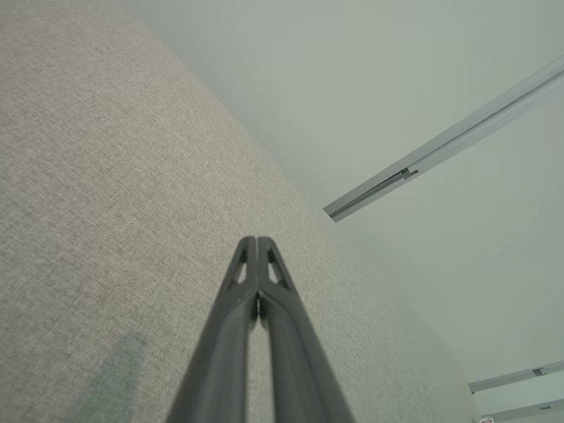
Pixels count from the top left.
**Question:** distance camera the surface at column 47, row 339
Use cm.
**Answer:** approx. 11.2 centimeters

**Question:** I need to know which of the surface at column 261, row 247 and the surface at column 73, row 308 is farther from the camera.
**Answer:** the surface at column 73, row 308

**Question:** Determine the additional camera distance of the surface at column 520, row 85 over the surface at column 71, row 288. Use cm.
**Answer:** approx. 48.0 centimeters

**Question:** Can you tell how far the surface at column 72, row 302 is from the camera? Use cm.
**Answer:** approx. 12.6 centimeters

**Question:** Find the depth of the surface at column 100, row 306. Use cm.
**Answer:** approx. 13.4 centimeters

